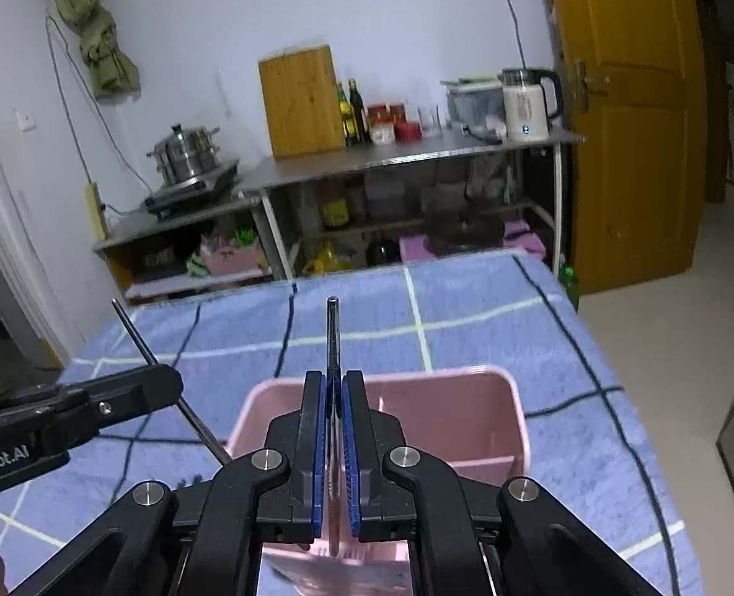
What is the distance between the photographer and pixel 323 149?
144.4 cm

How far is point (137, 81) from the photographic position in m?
1.28

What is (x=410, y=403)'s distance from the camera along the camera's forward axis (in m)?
0.21

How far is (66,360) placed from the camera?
1125 millimetres

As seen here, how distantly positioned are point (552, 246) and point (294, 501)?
1.46 metres

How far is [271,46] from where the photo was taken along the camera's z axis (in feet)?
4.20

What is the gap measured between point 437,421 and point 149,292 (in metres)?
1.45

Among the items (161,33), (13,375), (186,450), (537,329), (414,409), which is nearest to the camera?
(414,409)

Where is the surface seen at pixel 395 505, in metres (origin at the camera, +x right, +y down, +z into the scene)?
(0.007, 0.043, 0.071)

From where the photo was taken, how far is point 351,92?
1.36 meters

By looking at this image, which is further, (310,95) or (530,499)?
(310,95)

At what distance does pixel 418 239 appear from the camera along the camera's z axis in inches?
59.50

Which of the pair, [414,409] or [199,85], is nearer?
[414,409]

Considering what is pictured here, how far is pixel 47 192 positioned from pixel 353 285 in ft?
4.02

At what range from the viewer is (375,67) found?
1.34m

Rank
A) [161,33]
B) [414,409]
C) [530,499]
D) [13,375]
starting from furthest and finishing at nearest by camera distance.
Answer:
[13,375], [161,33], [414,409], [530,499]

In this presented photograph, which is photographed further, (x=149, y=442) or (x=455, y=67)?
(x=455, y=67)

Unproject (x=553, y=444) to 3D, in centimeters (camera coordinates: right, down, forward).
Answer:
(16.2, 12.4, 28.2)

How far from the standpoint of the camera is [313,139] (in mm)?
1432

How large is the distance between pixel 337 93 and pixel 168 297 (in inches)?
42.60

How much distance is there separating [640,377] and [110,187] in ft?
7.14

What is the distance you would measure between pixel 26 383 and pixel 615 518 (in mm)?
2522

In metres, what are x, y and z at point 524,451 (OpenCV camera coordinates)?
(0.073, 0.070, 0.154)
